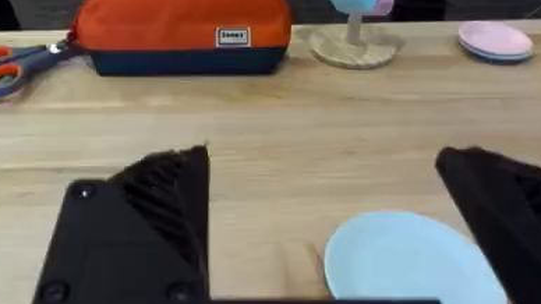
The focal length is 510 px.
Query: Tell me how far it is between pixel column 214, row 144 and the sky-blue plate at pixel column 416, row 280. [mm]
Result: roughly 204 millimeters
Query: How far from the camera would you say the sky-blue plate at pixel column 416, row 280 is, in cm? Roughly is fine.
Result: roughly 36 centimeters
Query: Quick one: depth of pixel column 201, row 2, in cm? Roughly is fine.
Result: roughly 52 centimeters
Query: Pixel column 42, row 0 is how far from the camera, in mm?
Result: roughly 2706 millimeters
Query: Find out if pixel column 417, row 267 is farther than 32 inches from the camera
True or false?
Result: false
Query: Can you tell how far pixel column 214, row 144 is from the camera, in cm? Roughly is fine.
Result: roughly 47 centimeters
